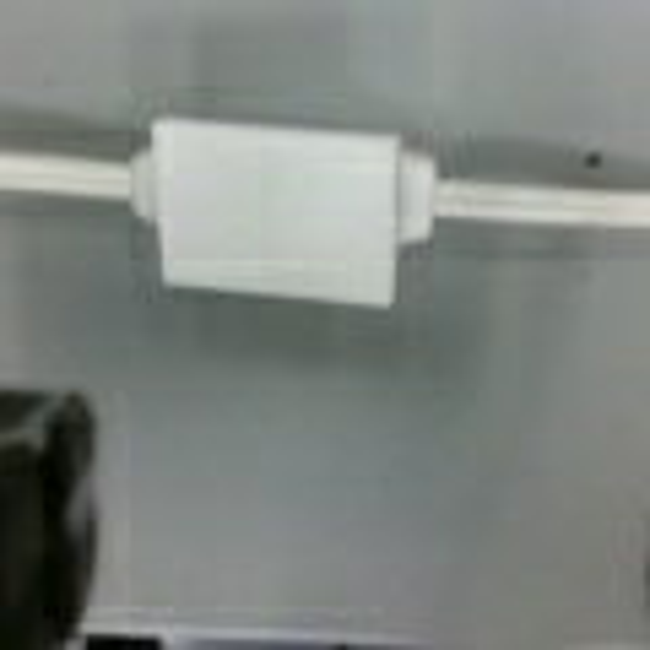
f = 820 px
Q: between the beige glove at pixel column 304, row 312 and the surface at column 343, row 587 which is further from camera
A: Can't see any beige glove.
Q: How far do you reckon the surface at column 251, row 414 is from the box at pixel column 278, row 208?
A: About 6.2 centimetres.
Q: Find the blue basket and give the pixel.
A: Not in view.
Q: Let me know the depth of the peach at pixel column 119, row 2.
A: No peach in view.
